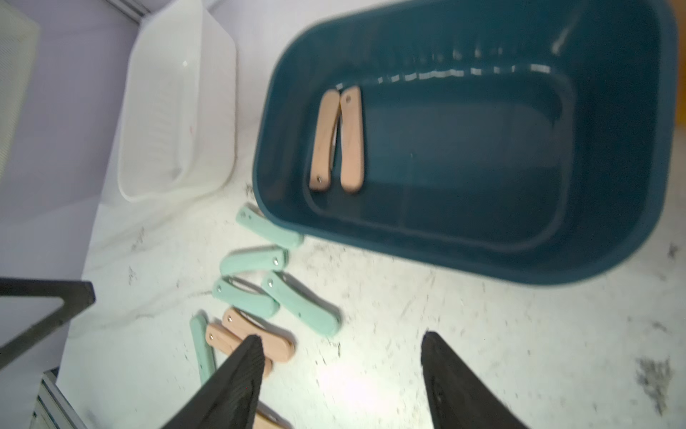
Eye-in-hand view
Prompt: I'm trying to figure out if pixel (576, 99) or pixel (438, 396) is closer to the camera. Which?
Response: Pixel (438, 396)

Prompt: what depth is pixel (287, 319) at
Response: 25.2 cm

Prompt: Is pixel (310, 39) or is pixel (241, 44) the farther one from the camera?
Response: Pixel (241, 44)

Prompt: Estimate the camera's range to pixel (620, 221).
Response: 11.4 cm

